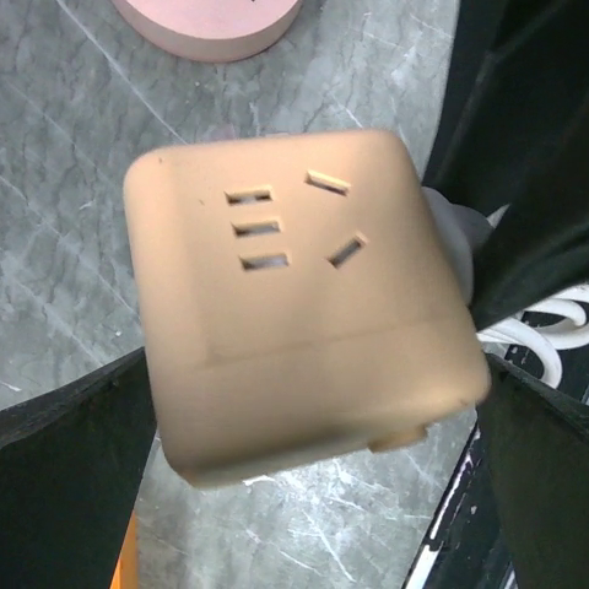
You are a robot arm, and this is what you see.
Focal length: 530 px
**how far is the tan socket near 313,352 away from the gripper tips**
66 millimetres

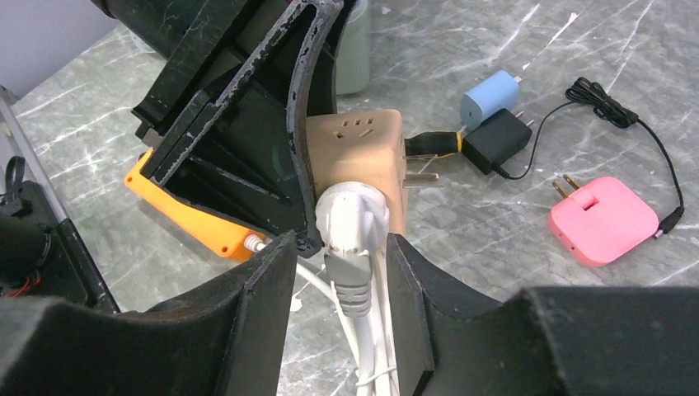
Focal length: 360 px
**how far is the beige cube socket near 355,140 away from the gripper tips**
48 millimetres

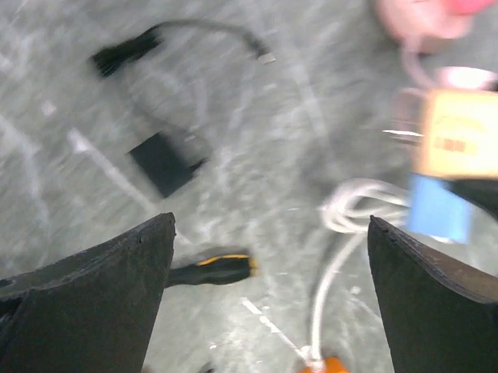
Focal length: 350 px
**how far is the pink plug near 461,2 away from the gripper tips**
332 millimetres

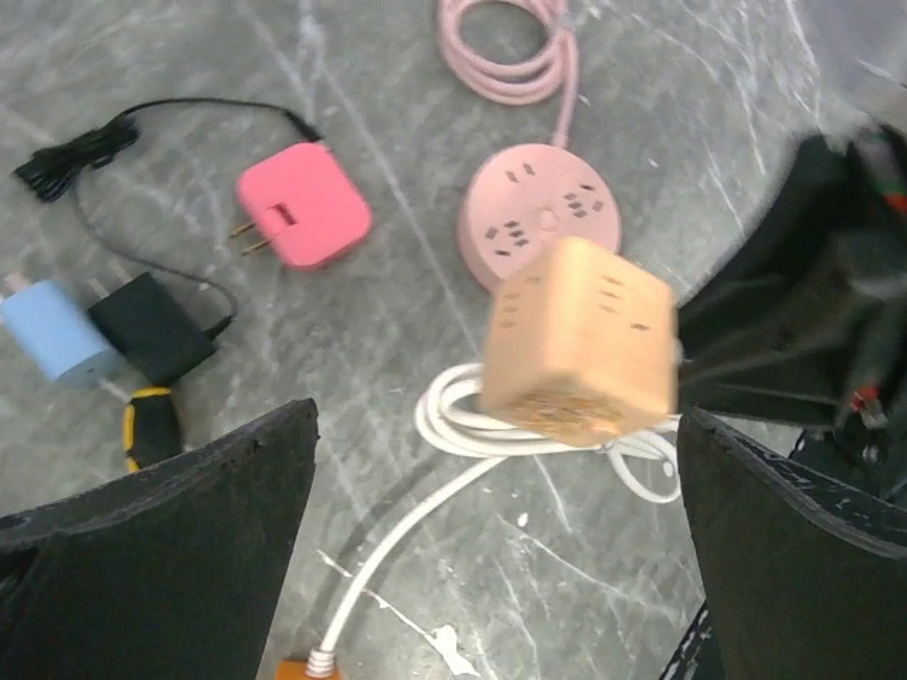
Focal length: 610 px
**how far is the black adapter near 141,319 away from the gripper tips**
240 millimetres

